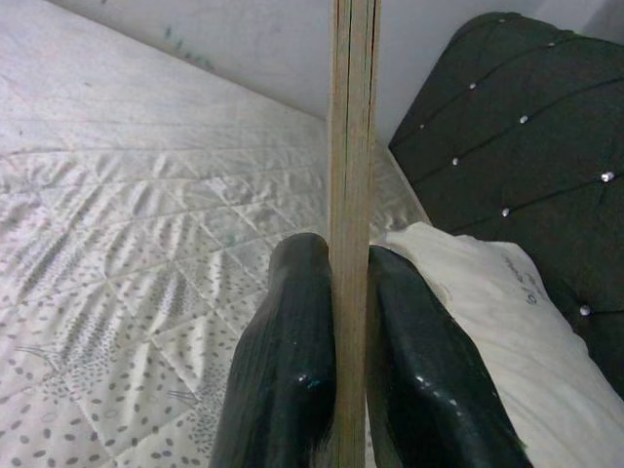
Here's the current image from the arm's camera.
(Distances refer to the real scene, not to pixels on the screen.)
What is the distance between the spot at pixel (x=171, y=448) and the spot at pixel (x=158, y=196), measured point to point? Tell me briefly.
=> Best guess: 0.427 meters.
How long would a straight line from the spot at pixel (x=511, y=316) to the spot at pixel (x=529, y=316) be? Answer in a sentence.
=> I'd say 0.034 meters.
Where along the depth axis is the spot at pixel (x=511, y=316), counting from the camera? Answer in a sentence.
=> It's 0.565 meters away.
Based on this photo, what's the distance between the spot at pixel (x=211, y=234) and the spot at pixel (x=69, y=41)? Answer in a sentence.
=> I'd say 0.750 meters.
